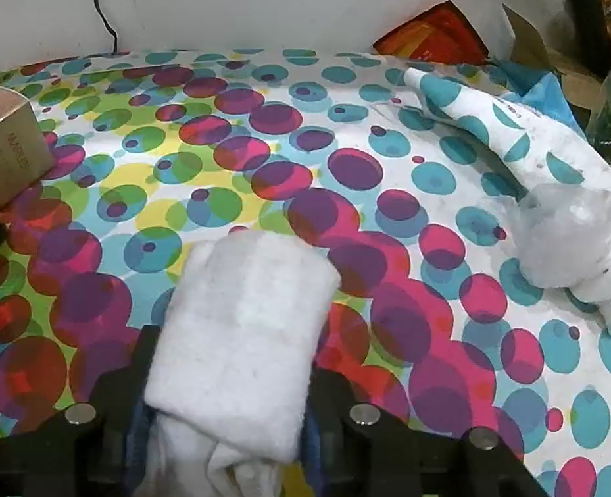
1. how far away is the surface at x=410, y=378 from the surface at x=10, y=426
14.0 centimeters.
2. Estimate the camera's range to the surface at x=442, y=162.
20.5 centimeters.
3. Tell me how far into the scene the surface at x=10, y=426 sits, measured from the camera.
10.3 centimeters.
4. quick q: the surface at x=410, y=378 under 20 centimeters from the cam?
Yep.
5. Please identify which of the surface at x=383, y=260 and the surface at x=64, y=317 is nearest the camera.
The surface at x=64, y=317.
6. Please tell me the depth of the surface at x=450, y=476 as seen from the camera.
7.2 centimeters.
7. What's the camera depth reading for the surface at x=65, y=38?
25.2 centimeters.
